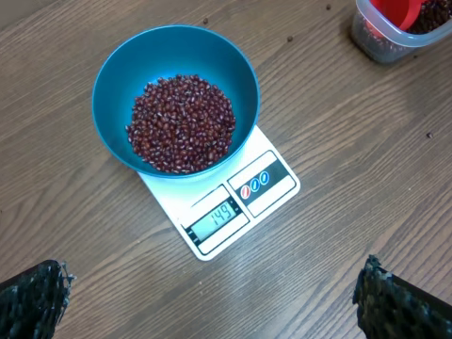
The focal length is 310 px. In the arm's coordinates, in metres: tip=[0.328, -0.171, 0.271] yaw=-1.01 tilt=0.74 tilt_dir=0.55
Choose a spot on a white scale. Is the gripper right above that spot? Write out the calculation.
White scale: pixel (217, 202)
Where the gripper would land: (209, 266)
Offset right in the picture ≈ 0.008 m
Offset up in the picture ≈ 0.072 m
Picture right, in the arm's axes = (cos(yaw), sin(yaw)) = (cos(-1.01), sin(-1.01)) = (0.532, -0.847)
Picture up, in the arm's axes = (-sin(yaw), cos(yaw)) = (0.847, 0.532)
Move = offset right · picture right + offset up · picture up = 0.008 · (0.532, -0.847) + 0.072 · (0.847, 0.532) = (0.065, 0.032) m
New position = tip + move = (0.328, -0.171) + (0.065, 0.032) = (0.393, -0.139) m
Length of the move = √(0.065² + 0.032²) = 0.072 m
Lined up (within 0.02 m)? 0.072 ≥ 0.02, so no
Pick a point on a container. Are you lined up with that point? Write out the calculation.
Container: pixel (387, 43)
Where the gripper would land: (209, 266)
Offset right in the picture ≈ 0.219 m
Offset up in the picture ≈ 0.268 m
Picture right, in the arm's axes = (cos(yaw), sin(yaw)) = (cos(-1.01), sin(-1.01)) = (0.532, -0.847)
Picture up, in the arm's axes = (-sin(yaw), cos(yaw)) = (0.847, 0.532)
Move = offset right · picture right + offset up · picture up = 0.219 · (0.532, -0.847) + 0.268 · (0.847, 0.532) = (0.344, -0.043) m
New position = tip + move = (0.328, -0.171) + (0.344, -0.043) = (0.672, -0.214) m
Length of the move = √(0.344² + (-0.043)²) = 0.347 m
Lined up (within 0.02 m)? 0.347 ≥ 0.02, so no
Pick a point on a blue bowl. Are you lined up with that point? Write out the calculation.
Blue bowl: pixel (169, 51)
Where the gripper would land: (209, 266)
Offset right in the picture ≈ -0.049 m
Offset up in the picture ≈ 0.234 m
Picture right, in the arm's axes = (cos(yaw), sin(yaw)) = (cos(-1.01), sin(-1.01)) = (0.532, -0.847)
Picture up, in the arm's axes = (-sin(yaw), cos(yaw)) = (0.847, 0.532)
Move = offset right · picture right + offset up · picture up = -0.049 · (0.532, -0.847) + 0.234 · (0.847, 0.532) = (0.172, 0.166) m
New position = tip + move = (0.328, -0.171) + (0.172, 0.166) = (0.500, -0.005) m
Length of the move = √(0.172² + 0.166²) = 0.239 m
Lined up (within 0.02 m)? 0.239 ≥ 0.02, so no
